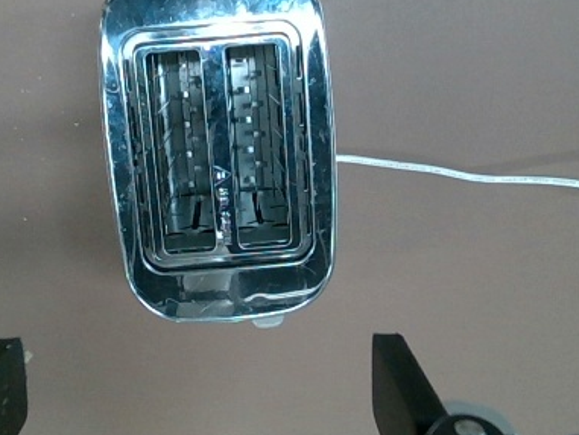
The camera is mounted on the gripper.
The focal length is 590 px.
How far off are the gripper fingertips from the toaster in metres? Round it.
about 0.24 meters
